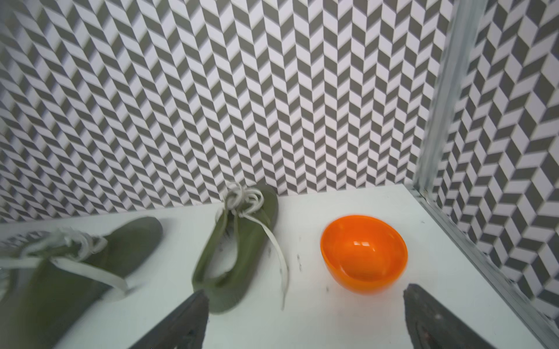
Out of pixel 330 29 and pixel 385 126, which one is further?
pixel 385 126

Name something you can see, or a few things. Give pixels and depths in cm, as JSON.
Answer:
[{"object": "orange bowl", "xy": [362, 254], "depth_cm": 28.7}, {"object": "olive shoe", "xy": [244, 241], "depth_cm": 29.5}]

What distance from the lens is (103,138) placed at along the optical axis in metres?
0.42

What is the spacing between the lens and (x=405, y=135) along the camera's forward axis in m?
0.43

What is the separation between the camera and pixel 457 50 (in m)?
0.34

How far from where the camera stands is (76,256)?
26.3 cm

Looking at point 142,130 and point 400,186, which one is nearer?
point 142,130

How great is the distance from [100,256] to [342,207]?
43.5 cm

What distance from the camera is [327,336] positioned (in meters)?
0.23

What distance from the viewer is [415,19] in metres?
0.32

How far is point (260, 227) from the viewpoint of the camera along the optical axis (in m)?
0.32

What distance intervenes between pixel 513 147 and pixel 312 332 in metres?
0.36

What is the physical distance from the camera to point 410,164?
465mm

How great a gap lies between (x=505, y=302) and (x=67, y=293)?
564 millimetres

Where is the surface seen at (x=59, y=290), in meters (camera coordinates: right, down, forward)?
(-0.299, 0.136, 0.256)

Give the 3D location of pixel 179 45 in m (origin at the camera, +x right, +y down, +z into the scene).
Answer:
(-0.188, -0.218, 0.341)

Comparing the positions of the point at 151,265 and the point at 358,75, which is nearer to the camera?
the point at 151,265

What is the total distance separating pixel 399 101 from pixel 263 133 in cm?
28.6
